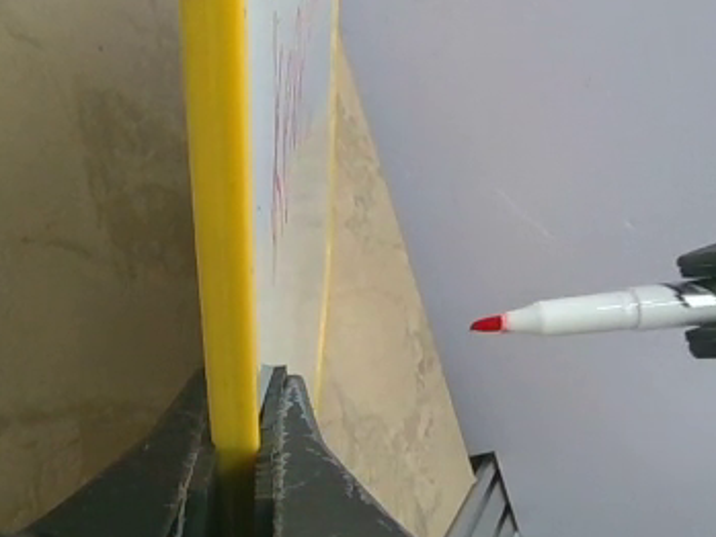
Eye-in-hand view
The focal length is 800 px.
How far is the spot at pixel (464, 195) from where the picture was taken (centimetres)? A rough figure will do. 69 centimeters from the camera.
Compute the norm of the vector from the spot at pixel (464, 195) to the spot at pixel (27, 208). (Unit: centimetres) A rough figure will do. It comes to 48 centimeters.
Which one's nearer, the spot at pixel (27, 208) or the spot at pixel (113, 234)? The spot at pixel (27, 208) is the nearer one.
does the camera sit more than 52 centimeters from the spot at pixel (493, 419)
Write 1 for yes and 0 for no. 1
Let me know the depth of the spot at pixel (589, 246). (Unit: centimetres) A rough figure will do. 67 centimeters from the camera.
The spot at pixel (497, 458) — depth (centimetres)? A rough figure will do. Somewhere near 72 centimeters.
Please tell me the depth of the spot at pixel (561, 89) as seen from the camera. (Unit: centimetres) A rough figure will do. The depth is 65 centimeters.
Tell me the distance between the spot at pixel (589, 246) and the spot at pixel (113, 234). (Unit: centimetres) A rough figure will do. Straight line: 46 centimeters.
